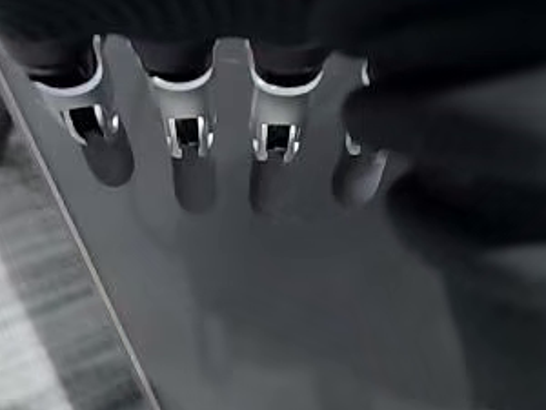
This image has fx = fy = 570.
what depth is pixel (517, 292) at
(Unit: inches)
It's roughly 2.6 inches from the lens.
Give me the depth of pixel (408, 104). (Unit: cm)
Looks like 6.8 centimeters.
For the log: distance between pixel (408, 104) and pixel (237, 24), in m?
My estimate is 0.030 meters.
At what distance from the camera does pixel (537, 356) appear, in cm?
Maybe 6.9 centimeters.
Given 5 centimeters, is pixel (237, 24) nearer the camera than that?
no
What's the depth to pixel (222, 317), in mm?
That's 338 millimeters.
